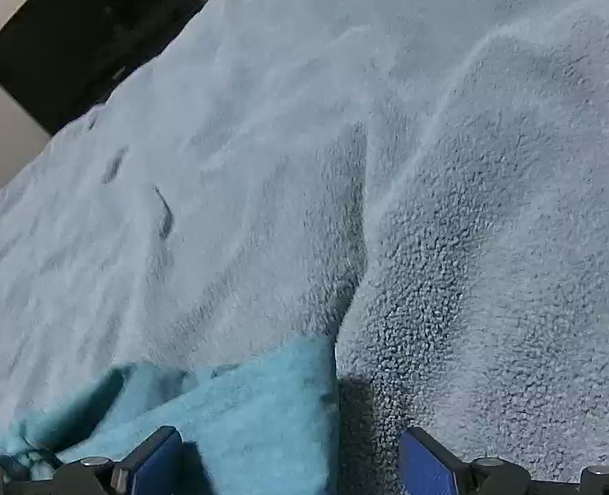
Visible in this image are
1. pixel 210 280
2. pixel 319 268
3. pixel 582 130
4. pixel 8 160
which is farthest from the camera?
pixel 8 160

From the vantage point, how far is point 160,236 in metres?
0.351

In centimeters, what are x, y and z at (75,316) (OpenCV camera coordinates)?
(-17.8, 5.0, 37.1)

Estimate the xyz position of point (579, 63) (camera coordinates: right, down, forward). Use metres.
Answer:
(0.113, -0.079, 0.183)

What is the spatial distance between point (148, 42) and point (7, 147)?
0.929 m

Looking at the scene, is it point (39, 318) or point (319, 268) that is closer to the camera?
point (319, 268)

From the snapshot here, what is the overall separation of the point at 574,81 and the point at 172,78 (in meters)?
0.544

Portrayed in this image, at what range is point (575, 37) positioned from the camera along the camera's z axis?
192 mm

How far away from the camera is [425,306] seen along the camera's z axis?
0.560 feet

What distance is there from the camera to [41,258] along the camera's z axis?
0.516m

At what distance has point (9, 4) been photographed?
5.622ft

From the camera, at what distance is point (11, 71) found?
168.1 centimetres

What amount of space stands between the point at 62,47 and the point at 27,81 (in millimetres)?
208

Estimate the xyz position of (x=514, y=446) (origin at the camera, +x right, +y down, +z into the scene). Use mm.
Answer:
(58, 53, 126)

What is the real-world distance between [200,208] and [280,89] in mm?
116

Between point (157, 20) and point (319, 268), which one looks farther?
point (157, 20)

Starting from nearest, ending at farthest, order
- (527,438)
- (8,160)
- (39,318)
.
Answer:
(527,438) → (39,318) → (8,160)

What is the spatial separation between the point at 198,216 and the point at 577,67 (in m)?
0.239

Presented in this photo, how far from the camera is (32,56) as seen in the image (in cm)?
166.7

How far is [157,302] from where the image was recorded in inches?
11.66

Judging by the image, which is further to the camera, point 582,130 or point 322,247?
point 322,247

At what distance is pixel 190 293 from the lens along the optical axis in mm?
281

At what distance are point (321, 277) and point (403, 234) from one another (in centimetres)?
4.1
